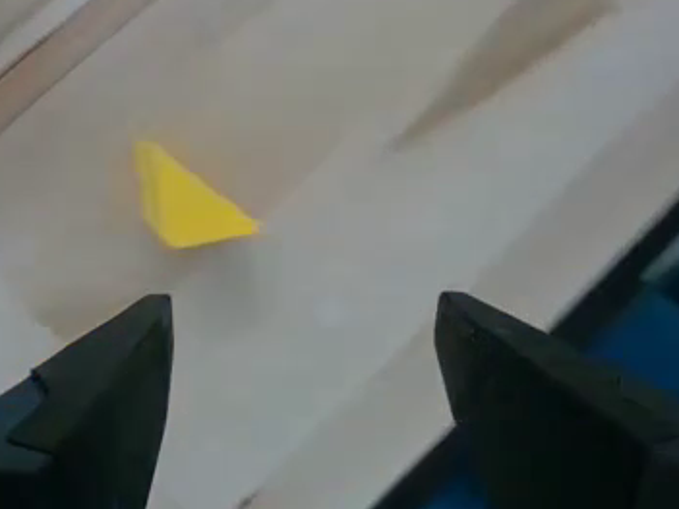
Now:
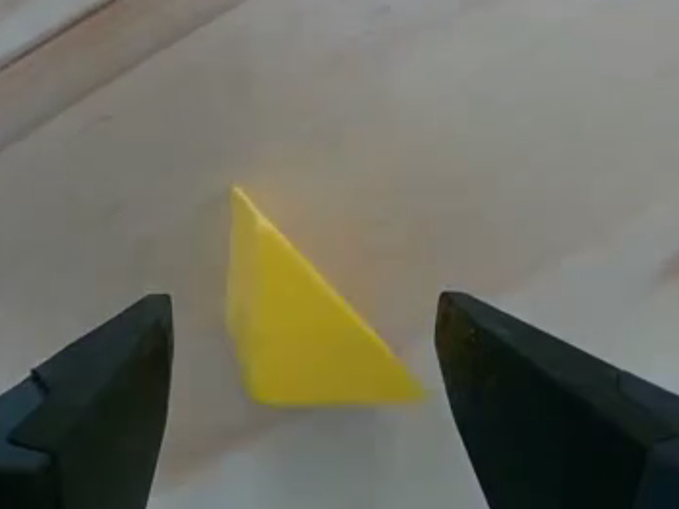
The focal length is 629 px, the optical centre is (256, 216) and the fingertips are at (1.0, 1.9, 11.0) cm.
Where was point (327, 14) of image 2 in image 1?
[173, 29]
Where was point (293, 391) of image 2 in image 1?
[191, 241]
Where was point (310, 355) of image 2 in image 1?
[197, 220]
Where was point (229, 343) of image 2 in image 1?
[148, 228]
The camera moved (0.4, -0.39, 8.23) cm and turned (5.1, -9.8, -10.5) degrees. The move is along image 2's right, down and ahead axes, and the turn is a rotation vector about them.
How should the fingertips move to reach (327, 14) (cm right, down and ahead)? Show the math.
Match in image 1: (173, 29)
Lens distortion: small
Without the rotation = (173, 29) rotated by (-5.1, 9.8, 10.5) degrees = (311, 87)
Parallax in y = 87 - 14 = 73 px
Pixels from centre = 87 - 216 = -129 px
Depth = (focal length · move down - pixels from centre · move ahead) / parallax = (629 · (-0.39) - (-129) · 8.23) / 73 = (-245.31 - (-1061.67)) / 73 = 816.36 / 73 = 11.2 cm
Right of the camera = (x - centre x) · depth / focal length = (327 - 256) · 11.2 / 629 = 1.3 cm
Down from the camera = (y - centre y) · depth / focal length = (14 - 216) · 11.2 / 629 = -3.6 cm
Offset = (right, down, depth) - fingertips = (1.3, -3.6, 11.2) - (1.0, 1.9, 11.0) = (0.3, -5.5, 0.2) cm
Would the fingertips close on that exact spot? no
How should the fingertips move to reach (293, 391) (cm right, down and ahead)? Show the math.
Match in image 1: (191, 241)
Lens distortion: small
Without the rotation = (191, 241) rotated by (-5.1, 9.8, 10.5) degrees = (290, 295)
Parallax in y = 295 - 391 = -96 px
Pixels from centre = 295 - 216 = 79 px
Depth = (focal length · move down - pixels from centre · move ahead) / parallax = (629 · (-0.39) - 79 · 8.23) / (-96) = (-245.31 - 650.17) / (-96) = -895.48 / (-96) = 9.3 cm
Right of the camera = (x - centre x) · depth / focal length = (293 - 256) · 9.3 / 629 = 0.5 cm
Down from the camera = (y - centre y) · depth / focal length = (391 - 216) · 9.3 / 629 = 2.6 cm
Offset = (right, down, depth) - fingertips = (0.5, 2.6, 9.3) - (1.0, 1.9, 11.0) = (-0.5, 0.7, -1.7) cm
Would the fingertips close on that exact spot? yes
